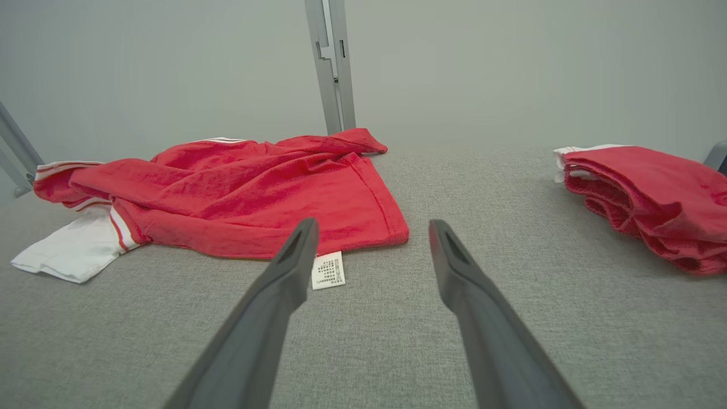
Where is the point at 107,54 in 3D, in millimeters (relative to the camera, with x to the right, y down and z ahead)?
(-646, -380, 680)

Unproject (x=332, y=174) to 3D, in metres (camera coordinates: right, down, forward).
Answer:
(-0.037, -0.037, 0.358)

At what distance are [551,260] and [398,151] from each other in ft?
0.871

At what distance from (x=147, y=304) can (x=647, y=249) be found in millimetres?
413

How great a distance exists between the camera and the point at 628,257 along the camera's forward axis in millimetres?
217

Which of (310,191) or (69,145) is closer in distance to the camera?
(310,191)

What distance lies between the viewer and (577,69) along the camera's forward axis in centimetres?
59.5

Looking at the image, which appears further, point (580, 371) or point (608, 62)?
point (608, 62)

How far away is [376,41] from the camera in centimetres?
61.3

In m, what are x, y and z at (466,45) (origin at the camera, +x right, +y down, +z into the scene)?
(0.226, -0.340, 0.597)

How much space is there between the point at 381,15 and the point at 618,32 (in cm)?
49.3

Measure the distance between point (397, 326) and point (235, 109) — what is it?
0.728 m

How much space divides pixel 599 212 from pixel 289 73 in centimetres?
65.4

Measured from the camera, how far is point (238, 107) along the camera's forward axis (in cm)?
72.9

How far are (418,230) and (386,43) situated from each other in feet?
1.695

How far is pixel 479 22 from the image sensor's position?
57.1 centimetres

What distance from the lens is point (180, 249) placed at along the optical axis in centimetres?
26.7

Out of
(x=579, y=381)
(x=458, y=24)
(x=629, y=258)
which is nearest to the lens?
(x=579, y=381)

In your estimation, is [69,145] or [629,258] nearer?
[629,258]

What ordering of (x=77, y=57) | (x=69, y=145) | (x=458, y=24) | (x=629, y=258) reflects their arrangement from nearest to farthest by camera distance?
(x=629, y=258) → (x=458, y=24) → (x=77, y=57) → (x=69, y=145)

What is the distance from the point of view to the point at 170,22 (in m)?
0.628

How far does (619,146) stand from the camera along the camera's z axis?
0.277 metres

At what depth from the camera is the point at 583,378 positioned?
155mm
